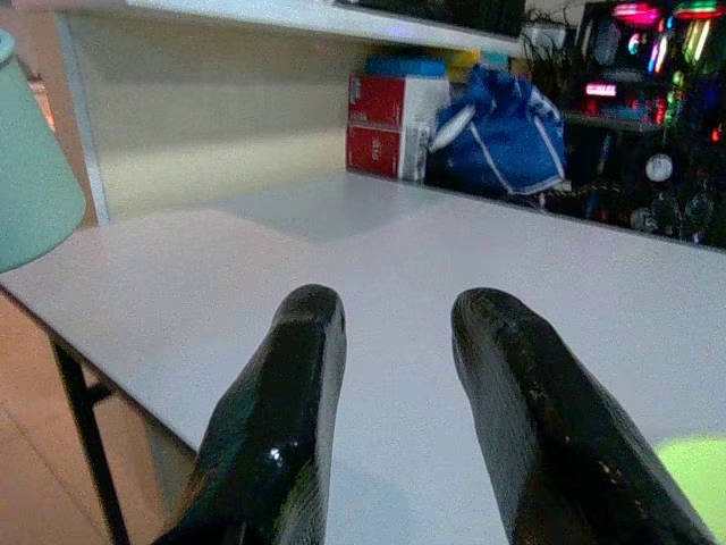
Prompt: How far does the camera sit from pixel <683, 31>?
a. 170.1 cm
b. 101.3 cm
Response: b

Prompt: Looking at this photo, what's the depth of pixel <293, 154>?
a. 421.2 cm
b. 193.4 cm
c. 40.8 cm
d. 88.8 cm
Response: d

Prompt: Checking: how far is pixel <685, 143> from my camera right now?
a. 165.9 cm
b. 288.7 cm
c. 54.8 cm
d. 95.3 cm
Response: d

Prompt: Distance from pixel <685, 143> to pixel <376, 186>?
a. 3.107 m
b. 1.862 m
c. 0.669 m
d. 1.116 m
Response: c

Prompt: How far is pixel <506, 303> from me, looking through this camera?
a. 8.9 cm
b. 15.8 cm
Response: a

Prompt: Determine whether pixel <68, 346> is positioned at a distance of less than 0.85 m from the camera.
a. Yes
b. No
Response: a

